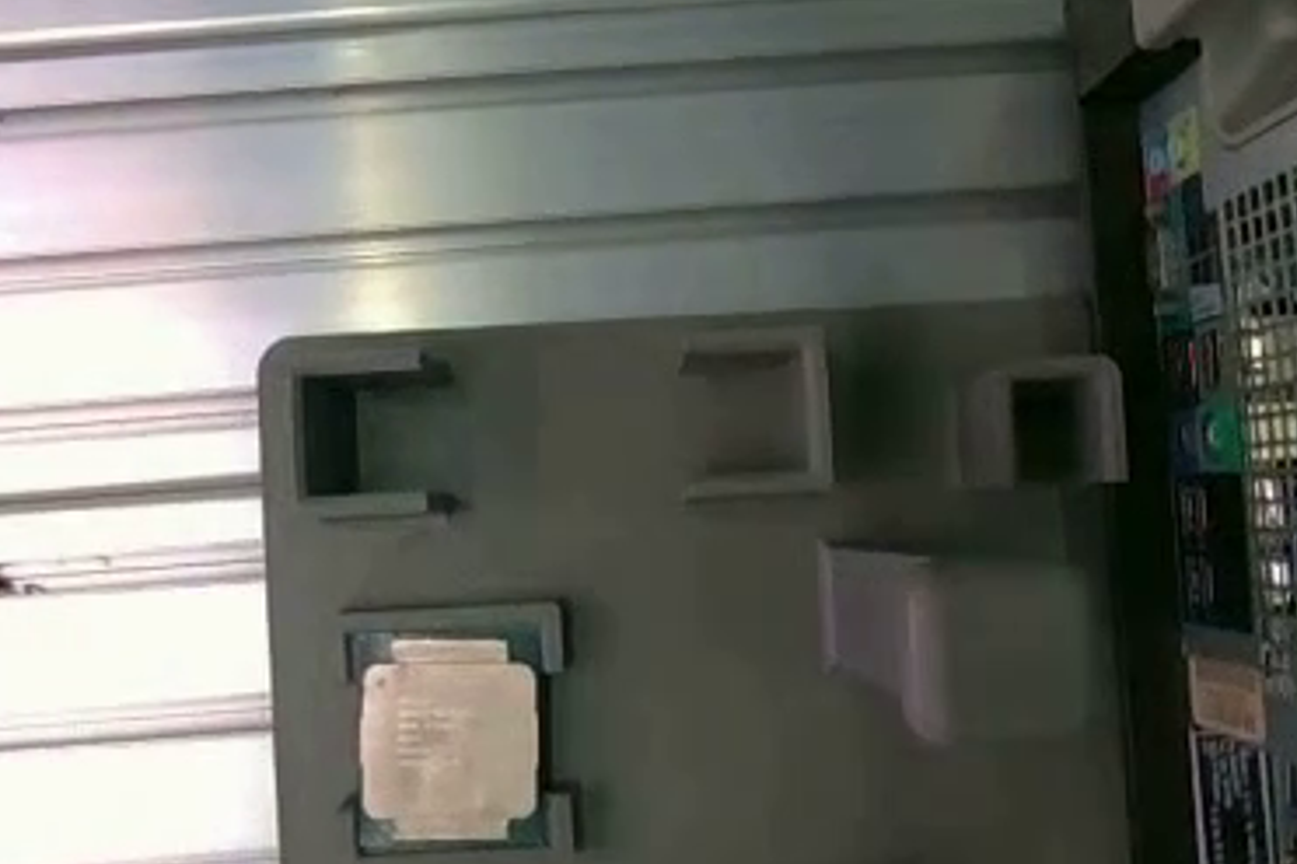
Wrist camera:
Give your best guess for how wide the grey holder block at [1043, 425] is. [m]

0.037 meters

